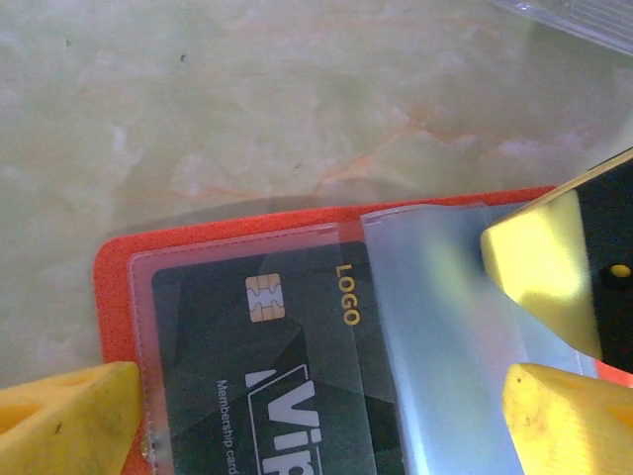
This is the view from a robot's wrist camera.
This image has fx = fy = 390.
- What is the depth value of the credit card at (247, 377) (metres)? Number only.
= 0.096
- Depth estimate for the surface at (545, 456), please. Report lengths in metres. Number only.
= 0.079
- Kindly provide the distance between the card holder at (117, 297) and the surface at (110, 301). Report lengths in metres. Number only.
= 0.002
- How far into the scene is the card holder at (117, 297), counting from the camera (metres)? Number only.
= 0.095
